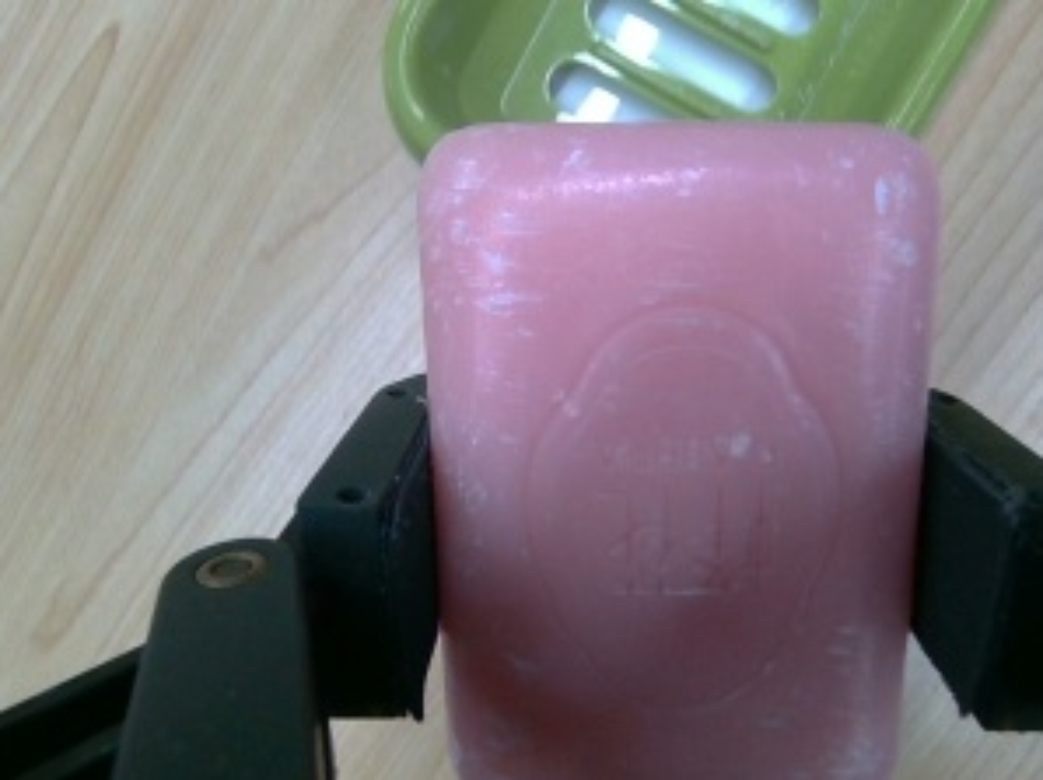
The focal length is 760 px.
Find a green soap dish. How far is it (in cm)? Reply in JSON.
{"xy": [488, 61], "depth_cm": 15.3}
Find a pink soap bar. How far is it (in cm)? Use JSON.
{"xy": [680, 267], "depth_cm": 6.6}
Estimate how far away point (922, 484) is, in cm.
7.7
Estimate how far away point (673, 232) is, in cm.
6.5
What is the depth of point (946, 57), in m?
0.132
